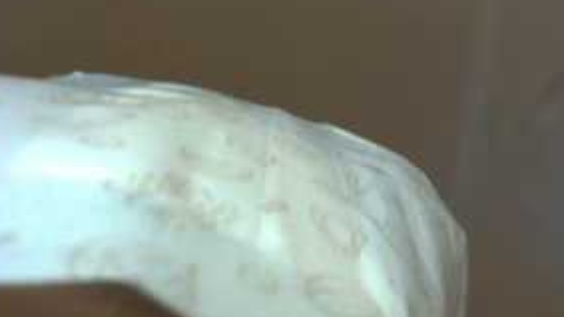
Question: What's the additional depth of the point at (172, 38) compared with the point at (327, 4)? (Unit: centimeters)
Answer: 7.3 centimetres.

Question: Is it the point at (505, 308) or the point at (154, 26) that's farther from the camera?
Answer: It's the point at (154, 26).

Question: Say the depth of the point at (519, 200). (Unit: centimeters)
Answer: Approximately 30.8 centimetres.

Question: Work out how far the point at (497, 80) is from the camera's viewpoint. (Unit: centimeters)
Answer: It's about 29.5 centimetres away.

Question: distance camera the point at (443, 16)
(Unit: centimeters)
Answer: Roughly 30.0 centimetres from the viewpoint.

